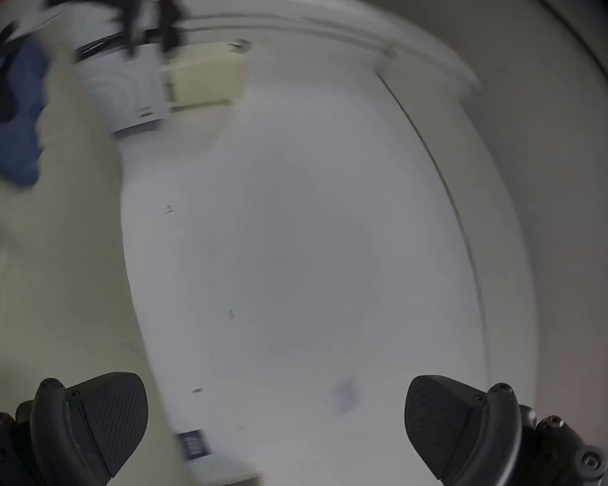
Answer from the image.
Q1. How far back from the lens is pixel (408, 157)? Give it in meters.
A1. Approx. 2.00 metres

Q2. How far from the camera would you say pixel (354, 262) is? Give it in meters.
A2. Approx. 1.44 metres

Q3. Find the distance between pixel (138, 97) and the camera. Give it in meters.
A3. Approx. 0.88 metres

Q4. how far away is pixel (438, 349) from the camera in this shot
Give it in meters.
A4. Approx. 1.51 metres

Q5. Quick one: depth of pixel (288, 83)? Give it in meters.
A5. Approx. 1.74 metres

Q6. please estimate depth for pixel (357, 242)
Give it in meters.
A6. Approx. 1.50 metres

